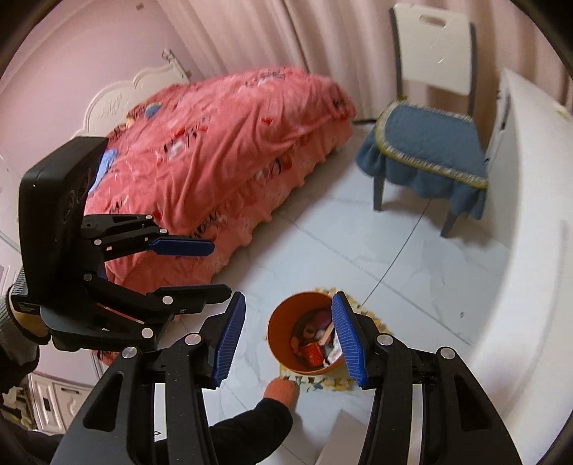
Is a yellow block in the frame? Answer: no
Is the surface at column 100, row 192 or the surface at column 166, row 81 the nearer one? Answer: the surface at column 100, row 192
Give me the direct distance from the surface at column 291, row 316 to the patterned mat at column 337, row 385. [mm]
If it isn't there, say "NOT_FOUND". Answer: 313 mm
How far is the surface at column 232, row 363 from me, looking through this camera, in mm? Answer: 845 mm
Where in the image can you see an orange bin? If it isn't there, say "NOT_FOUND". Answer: column 283, row 331
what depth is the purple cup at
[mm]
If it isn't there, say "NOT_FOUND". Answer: NOT_FOUND
